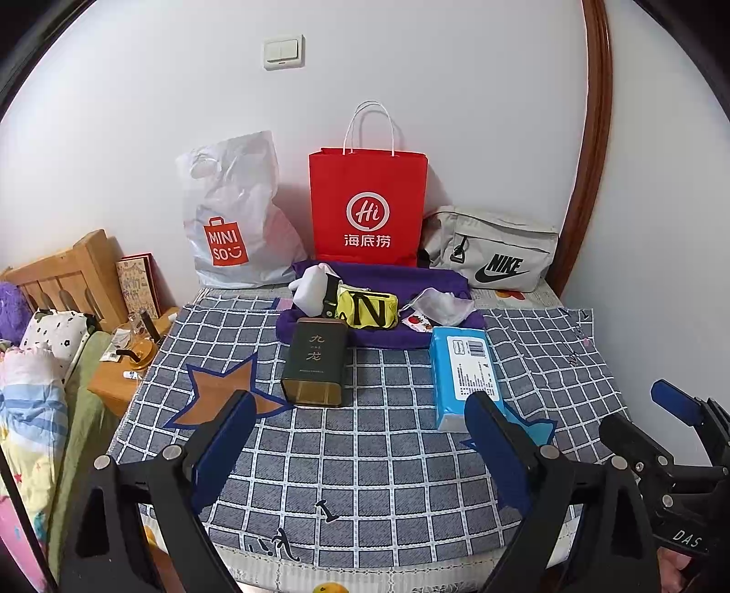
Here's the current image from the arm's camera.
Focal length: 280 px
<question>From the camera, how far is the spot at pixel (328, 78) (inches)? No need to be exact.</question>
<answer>17 in</answer>
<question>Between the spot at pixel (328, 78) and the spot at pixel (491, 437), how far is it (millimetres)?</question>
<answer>675 mm</answer>
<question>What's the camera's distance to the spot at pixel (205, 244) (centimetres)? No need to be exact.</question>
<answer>50 cm</answer>
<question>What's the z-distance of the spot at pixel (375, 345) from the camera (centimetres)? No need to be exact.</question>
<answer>46 cm</answer>
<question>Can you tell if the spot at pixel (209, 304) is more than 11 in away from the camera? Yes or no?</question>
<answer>yes</answer>
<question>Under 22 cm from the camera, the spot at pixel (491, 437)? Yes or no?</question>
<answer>yes</answer>
